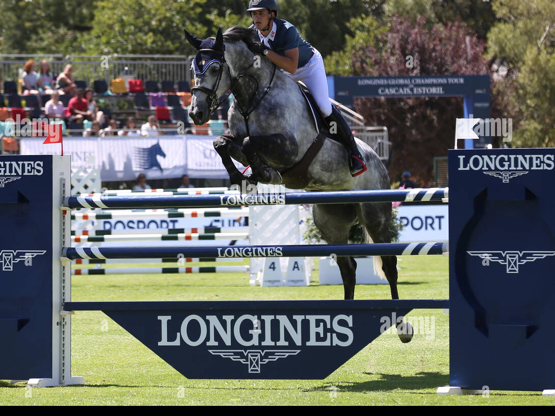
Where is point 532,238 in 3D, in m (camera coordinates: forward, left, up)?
(4.25, -1.21, -0.15)

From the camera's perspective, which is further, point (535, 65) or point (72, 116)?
point (535, 65)

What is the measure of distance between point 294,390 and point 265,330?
1.13ft

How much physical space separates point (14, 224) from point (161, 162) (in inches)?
487

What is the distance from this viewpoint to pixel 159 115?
1971cm

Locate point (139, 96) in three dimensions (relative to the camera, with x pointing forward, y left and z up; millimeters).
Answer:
(20495, 3186, 2570)

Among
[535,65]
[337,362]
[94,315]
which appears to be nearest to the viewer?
[337,362]

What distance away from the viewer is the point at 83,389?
458 cm

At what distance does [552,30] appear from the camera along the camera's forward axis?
29.2 metres

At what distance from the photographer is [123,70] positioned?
71.1 feet

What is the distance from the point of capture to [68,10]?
1446 inches

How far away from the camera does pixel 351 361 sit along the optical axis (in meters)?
5.78

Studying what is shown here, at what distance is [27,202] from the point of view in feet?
15.4

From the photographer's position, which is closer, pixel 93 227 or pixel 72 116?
pixel 93 227

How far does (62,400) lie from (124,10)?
92.9ft

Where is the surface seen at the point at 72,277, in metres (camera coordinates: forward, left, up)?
(12.27, 2.84, -0.97)

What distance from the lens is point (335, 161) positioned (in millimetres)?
5889

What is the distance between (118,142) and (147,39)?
14.2 metres

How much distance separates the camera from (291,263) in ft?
34.9

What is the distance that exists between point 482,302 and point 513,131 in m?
26.3

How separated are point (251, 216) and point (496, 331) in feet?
23.5

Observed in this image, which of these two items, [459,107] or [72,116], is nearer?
[72,116]
